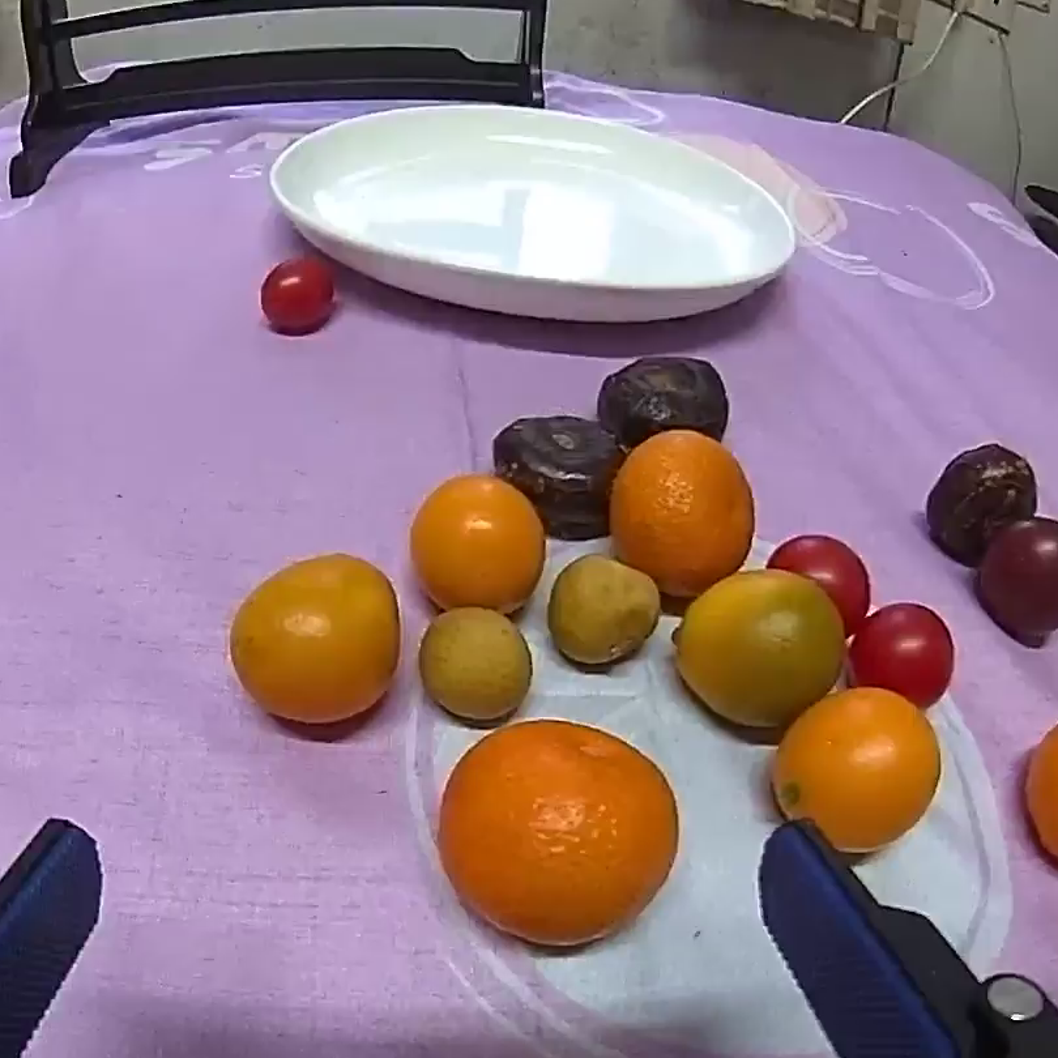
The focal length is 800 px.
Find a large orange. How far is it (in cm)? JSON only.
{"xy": [558, 827], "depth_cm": 13.3}
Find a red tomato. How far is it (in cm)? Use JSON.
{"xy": [899, 649], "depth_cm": 17.8}
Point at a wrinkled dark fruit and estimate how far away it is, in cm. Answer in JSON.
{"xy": [558, 461], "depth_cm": 22.1}
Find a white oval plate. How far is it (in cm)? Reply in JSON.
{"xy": [493, 208], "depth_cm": 38.2}
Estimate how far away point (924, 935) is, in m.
0.074
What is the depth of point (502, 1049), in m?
0.138
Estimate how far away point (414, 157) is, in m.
0.411
